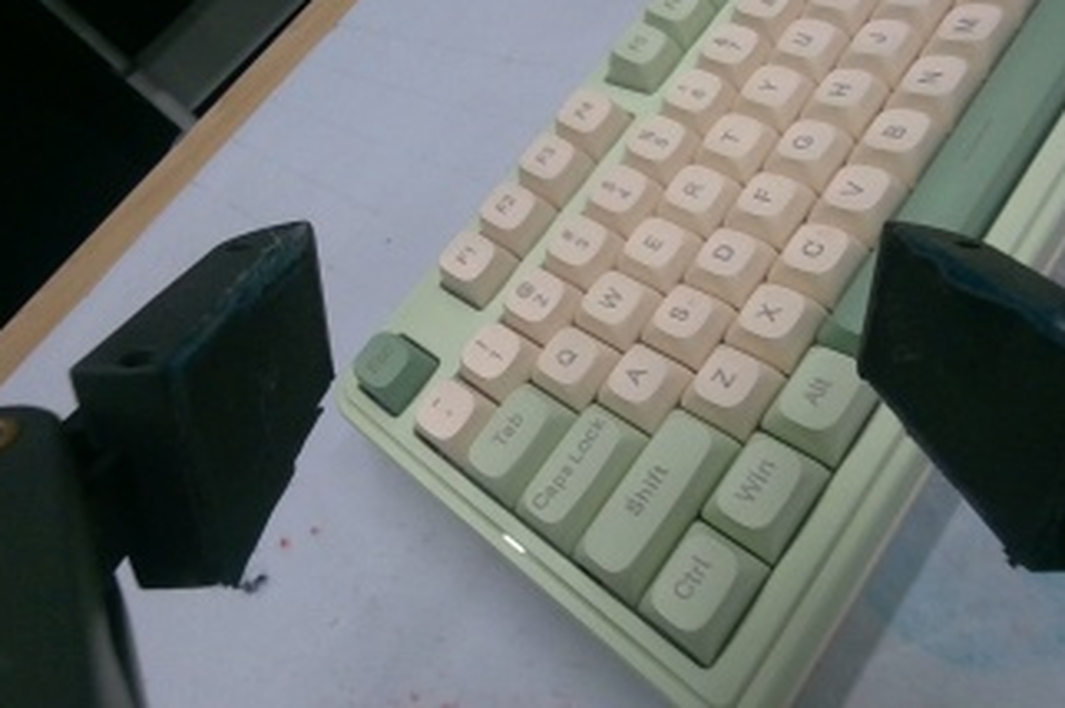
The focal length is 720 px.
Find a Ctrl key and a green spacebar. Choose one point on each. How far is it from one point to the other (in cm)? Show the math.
Ctrl key: at (706, 583), depth ≈ 14.0 cm
Green spacebar: at (964, 186), depth ≈ 16.1 cm
Difference in the image plane ≈ 10.3 cm
Depth difference = 16.1 − 14.0 = 2.1 cm
Distance = √(difference in the image plane² + depth difference²) = √(10.3² + 2.1²) = 10.5 cm
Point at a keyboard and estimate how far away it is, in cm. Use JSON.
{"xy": [871, 67], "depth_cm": 19.1}
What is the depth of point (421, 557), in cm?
20.5
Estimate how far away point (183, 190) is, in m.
0.39
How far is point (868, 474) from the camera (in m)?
0.14
